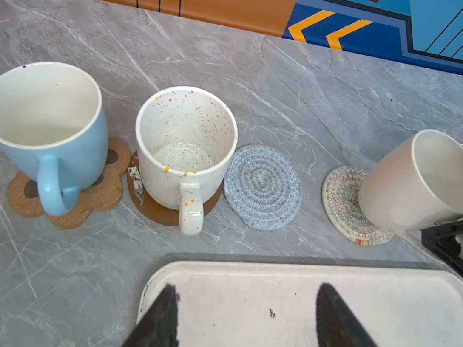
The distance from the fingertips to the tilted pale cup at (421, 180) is 22.6 cm.
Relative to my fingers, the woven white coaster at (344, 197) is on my right.
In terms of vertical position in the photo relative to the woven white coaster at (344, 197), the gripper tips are further down.
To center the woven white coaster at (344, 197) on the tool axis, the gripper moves 13.2 cm right and 14.9 cm down.
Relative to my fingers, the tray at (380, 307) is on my right.
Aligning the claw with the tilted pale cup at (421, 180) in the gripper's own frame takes 15.8 cm right and 5.9 cm down.
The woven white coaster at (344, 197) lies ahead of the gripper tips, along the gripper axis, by 24.5 cm.
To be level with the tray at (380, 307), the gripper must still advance 14.3 cm.
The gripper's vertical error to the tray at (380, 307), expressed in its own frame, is 21.4 cm down.
